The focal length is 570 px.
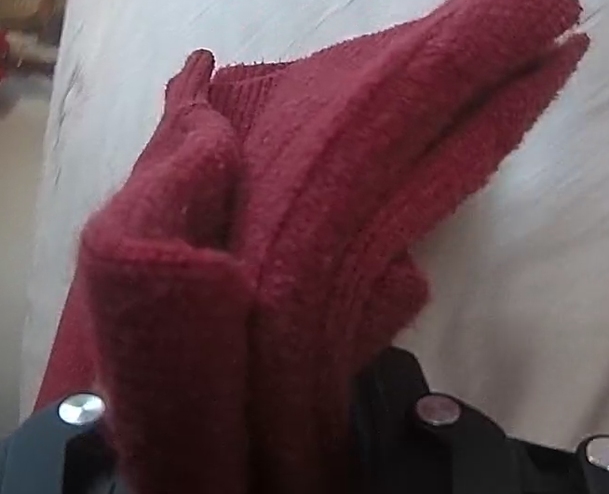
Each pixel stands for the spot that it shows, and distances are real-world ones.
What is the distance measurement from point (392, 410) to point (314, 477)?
1.7 centimetres

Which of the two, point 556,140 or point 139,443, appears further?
point 556,140

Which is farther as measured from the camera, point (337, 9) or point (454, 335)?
point (337, 9)

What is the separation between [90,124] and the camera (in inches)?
28.59

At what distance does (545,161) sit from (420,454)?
0.17 metres

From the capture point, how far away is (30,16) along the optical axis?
7.173 feet

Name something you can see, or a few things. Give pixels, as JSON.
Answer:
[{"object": "red sweater", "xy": [332, 169]}]

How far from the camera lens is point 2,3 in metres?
2.17

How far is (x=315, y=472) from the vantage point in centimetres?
7.7

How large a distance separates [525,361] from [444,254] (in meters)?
0.06

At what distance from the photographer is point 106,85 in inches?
27.33

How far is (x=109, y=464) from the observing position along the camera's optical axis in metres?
0.08

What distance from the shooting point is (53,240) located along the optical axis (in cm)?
79.3

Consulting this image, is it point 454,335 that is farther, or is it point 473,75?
point 454,335

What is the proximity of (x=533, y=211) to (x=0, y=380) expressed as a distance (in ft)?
8.27

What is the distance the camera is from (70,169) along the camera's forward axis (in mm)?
771

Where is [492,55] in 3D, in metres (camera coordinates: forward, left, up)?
(0.082, -0.029, 0.028)

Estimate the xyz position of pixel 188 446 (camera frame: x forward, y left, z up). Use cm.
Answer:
(6.5, 1.3, -2.4)
